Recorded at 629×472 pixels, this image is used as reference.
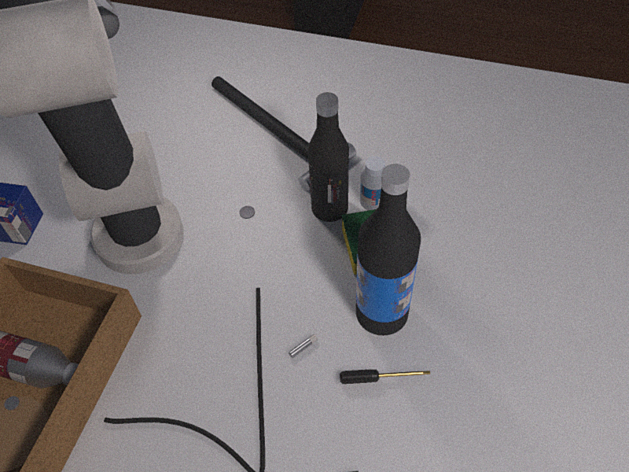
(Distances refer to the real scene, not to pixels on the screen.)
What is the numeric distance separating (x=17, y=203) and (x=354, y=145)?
55.4cm

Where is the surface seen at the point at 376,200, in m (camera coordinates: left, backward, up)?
(-0.097, -1.021, 0.056)

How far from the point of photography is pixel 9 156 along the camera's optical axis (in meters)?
1.14

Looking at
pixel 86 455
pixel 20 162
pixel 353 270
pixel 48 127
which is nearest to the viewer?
pixel 48 127

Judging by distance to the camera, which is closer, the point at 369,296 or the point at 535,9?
the point at 369,296

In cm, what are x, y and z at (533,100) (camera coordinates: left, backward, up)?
(-39.9, -118.0, 24.7)

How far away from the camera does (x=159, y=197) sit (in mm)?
894

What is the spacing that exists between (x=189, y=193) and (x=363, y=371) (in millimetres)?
429

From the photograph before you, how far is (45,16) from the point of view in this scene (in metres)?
0.63

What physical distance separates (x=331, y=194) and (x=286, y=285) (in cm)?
15.3

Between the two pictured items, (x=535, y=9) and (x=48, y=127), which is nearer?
(x=48, y=127)

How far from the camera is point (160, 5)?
8.063ft

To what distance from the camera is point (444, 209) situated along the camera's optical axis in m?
1.04

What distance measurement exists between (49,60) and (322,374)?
0.52 meters

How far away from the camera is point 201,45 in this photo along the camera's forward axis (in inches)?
51.44

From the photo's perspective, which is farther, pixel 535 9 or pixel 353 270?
pixel 535 9

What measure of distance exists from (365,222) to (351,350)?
216 millimetres

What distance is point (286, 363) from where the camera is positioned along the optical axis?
89.5 cm

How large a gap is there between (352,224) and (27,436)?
53.2 centimetres

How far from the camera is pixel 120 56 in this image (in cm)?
129.5

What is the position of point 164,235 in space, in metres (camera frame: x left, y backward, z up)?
(0.228, -0.986, 0.001)

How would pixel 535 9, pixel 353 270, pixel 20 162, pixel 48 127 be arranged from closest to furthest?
pixel 48 127 → pixel 353 270 → pixel 20 162 → pixel 535 9

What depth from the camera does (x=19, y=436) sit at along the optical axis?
840mm
